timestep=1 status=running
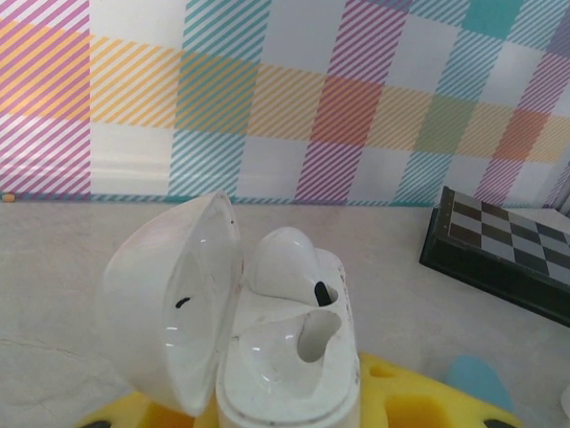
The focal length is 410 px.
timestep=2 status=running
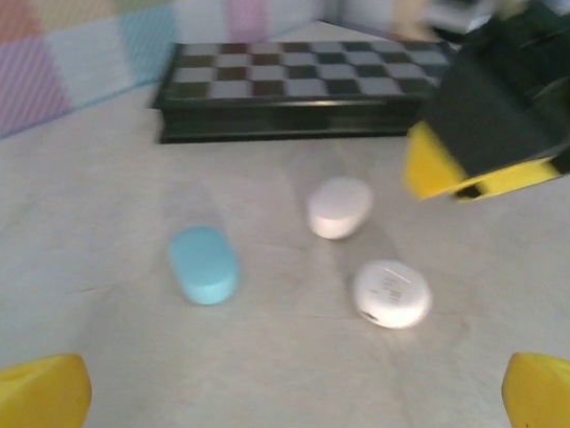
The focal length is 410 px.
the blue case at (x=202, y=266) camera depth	10.6 inches.
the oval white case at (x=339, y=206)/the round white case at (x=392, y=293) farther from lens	The oval white case.
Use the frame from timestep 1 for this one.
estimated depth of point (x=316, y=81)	20.0 inches.
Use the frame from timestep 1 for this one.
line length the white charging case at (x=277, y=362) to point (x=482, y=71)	25.4 inches.
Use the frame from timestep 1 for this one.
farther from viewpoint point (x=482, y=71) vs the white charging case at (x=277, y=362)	Point (x=482, y=71).
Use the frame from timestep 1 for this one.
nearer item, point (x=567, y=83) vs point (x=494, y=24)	Point (x=494, y=24).
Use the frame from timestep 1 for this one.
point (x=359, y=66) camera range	20.3 inches.
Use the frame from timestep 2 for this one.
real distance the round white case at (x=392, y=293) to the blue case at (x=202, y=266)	4.9 inches.
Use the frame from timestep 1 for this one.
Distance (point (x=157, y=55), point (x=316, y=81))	7.4 inches.
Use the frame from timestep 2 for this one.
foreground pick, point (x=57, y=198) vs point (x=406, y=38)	Point (x=57, y=198).
